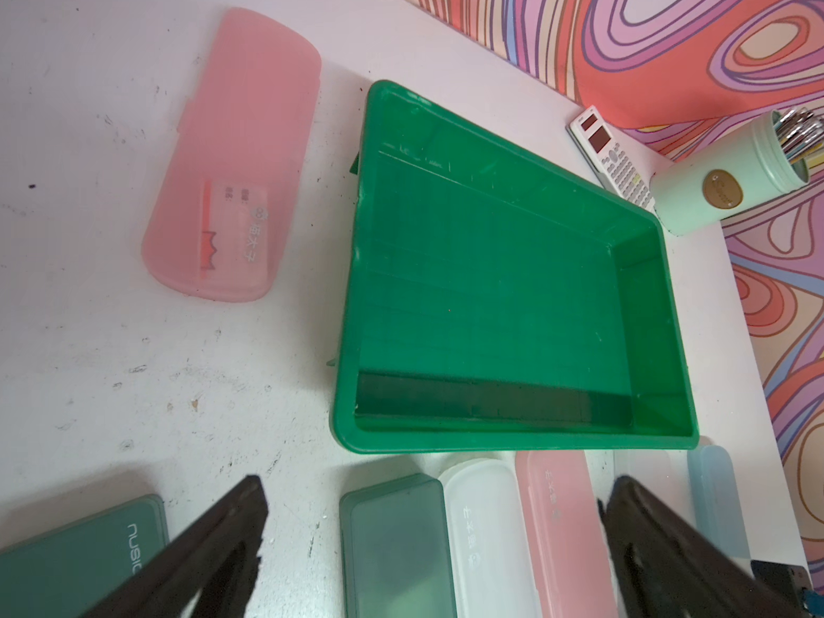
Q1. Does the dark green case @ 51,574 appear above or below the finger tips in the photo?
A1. Below

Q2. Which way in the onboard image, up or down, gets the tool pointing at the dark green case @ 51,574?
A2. Down

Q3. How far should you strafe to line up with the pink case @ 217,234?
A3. Left by 5.4 inches

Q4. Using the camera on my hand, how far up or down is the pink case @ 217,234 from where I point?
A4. Up by 0.8 inches

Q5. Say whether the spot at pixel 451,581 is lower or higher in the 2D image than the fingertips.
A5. Lower

